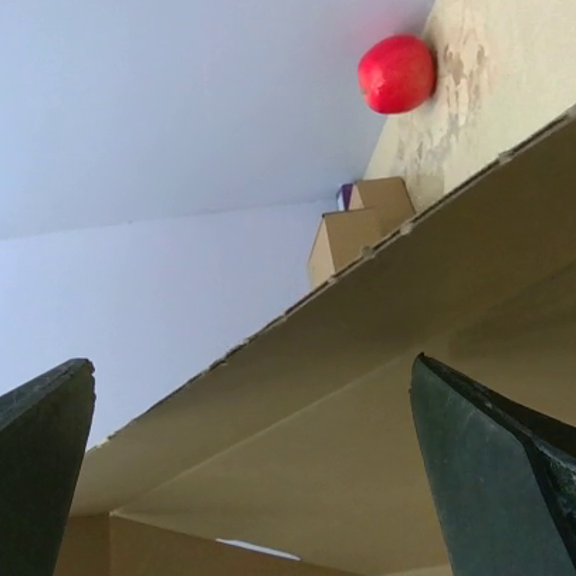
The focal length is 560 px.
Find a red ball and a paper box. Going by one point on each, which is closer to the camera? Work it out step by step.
Red ball: pixel (396, 73), depth ≈ 54.7 cm
Paper box: pixel (548, 278), depth ≈ 11.9 cm
Compare the depths: 11.9 < 54.7
Closer to the camera: paper box
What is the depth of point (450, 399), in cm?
11.6
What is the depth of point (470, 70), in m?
0.49
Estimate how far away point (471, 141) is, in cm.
50.8
